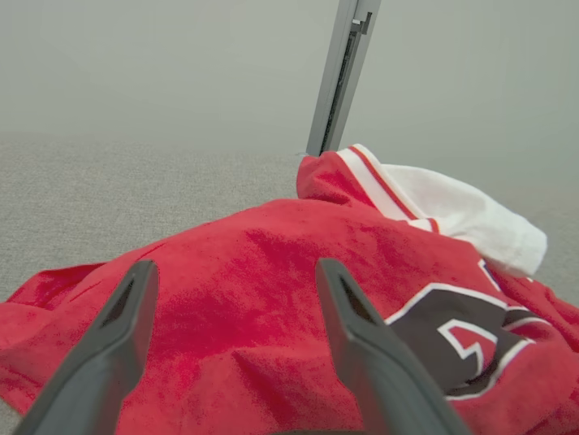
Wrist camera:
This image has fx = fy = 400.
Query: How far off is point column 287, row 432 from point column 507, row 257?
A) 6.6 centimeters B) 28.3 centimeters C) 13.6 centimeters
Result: C)
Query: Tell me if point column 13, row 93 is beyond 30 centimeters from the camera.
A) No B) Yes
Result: B)
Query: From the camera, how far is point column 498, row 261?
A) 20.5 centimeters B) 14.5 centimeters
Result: A)
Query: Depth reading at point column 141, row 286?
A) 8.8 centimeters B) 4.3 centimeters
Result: A)
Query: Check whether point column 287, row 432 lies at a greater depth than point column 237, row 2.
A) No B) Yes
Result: A)
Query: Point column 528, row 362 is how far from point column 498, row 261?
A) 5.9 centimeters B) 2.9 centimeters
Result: A)
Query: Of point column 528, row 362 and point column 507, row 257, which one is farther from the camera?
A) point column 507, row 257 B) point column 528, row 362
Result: A)
